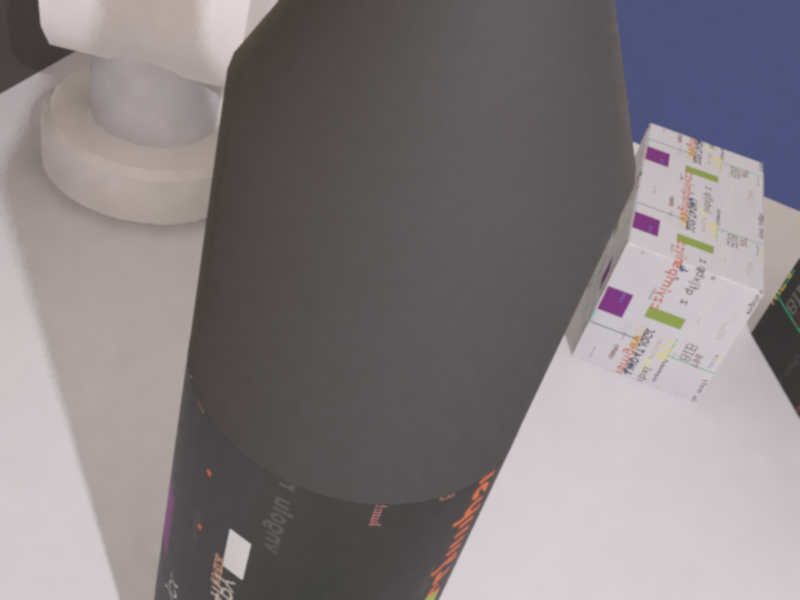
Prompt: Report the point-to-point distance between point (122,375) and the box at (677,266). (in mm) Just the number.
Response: 262

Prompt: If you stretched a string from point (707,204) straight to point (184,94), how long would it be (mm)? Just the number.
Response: 274

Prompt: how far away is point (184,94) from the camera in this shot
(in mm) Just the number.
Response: 500

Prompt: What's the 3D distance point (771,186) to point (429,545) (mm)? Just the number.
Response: 2411

